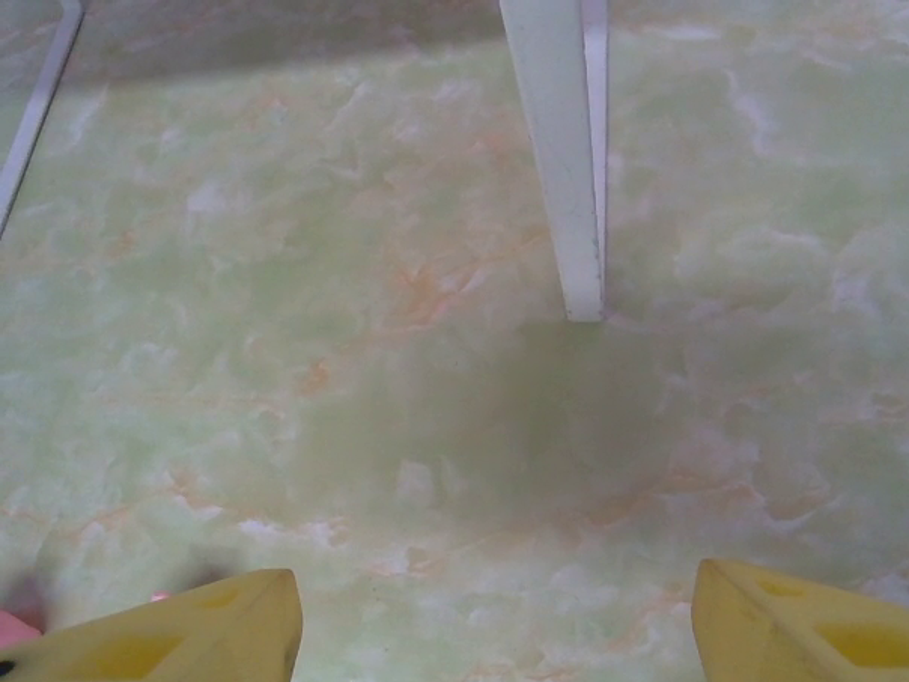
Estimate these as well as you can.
Moving forward 6 cm along where it's aimed, does the hand stay short of the white shelf leg at (557, 36)? (yes/no)

no

how much do we shift the wrist sideways to center the fingers on the white shelf leg at (557, 36)
A rough figure will do.

1 cm right

Where is the white shelf leg at (557, 36) vertically relative to where my hand is pointing, in the wrist camera image? A rough figure will do.

8 cm up

